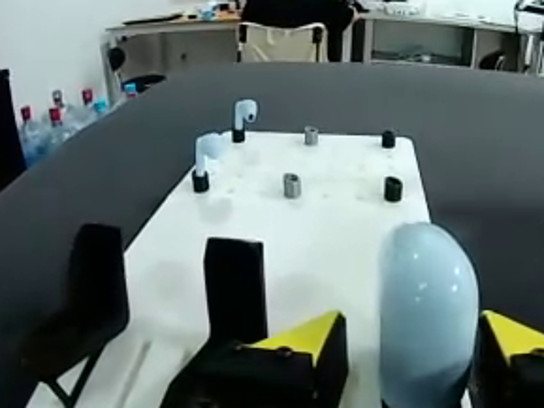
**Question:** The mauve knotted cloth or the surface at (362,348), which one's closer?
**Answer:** not found

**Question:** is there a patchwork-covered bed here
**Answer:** no

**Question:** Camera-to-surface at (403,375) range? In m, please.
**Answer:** 0.082

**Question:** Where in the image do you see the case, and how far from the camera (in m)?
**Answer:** (428,299), 0.082 metres

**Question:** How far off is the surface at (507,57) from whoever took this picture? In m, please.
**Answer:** 2.017

